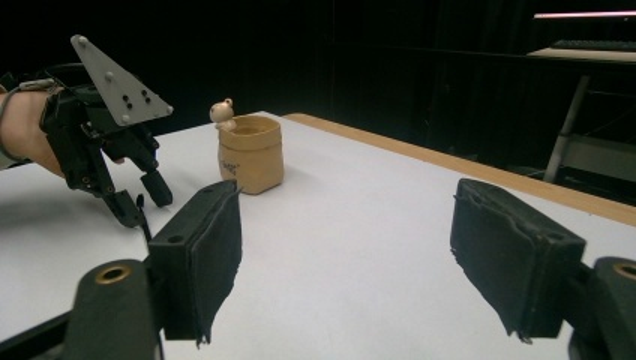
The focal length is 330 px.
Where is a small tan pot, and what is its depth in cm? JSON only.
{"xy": [251, 146], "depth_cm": 36.6}
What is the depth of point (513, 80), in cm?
172.4
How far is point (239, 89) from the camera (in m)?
1.223
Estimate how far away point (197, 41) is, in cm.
102.8
